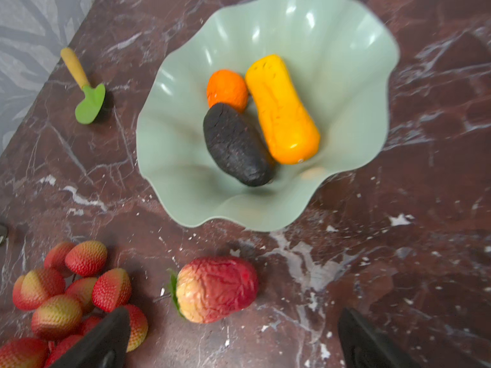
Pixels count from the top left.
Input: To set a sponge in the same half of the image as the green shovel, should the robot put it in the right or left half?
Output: Left.
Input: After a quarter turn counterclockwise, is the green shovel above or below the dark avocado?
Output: Below.
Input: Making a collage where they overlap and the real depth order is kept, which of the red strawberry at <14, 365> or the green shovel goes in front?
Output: The red strawberry.
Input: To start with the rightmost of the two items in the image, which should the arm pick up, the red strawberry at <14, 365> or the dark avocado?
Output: The dark avocado.
